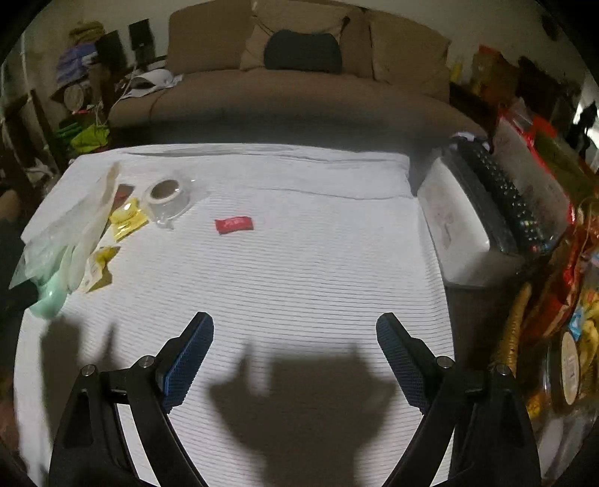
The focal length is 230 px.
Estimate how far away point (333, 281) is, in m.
0.244
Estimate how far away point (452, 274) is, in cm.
22.0
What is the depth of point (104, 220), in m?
0.264
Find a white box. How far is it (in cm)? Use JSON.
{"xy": [461, 232], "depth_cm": 20.5}
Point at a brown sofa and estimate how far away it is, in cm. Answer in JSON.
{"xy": [300, 94], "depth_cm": 71.9}
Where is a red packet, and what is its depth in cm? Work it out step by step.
Pixel: (234, 225)
Edge pixels: (215, 227), (252, 222)
Apparent size = √((252 - 215)² + (227 - 222)²) = 37 px
Actual size ≈ 4.8 cm
Distance = focal length × actual size / apparent size = 230 × 4.8 / 37 = 29.8 cm
